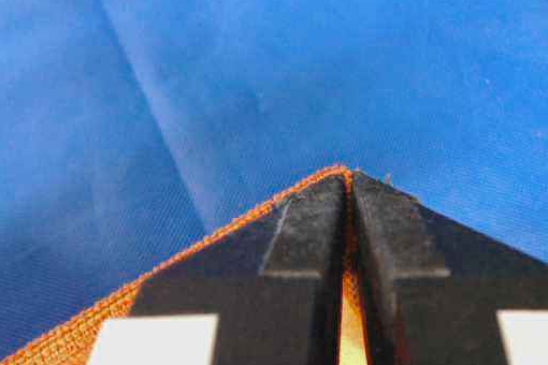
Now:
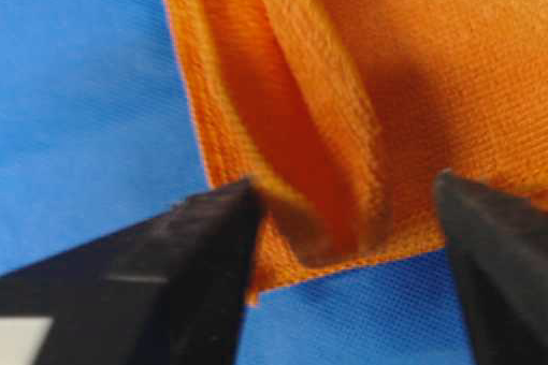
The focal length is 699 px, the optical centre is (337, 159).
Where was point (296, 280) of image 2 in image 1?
out of view
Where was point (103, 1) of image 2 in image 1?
out of view
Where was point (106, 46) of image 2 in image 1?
out of view
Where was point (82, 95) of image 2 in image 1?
out of view
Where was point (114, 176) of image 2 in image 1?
out of view
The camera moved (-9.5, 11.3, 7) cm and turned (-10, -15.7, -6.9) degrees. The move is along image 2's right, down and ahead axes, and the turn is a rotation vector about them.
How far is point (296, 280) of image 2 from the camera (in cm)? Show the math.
Same point in image 1: out of view, so can't triangulate
Depth by eye ≈ 19.3 cm
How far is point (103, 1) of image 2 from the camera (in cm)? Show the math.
Same point in image 1: out of view, so can't triangulate
Depth by eye ≈ 21.6 cm
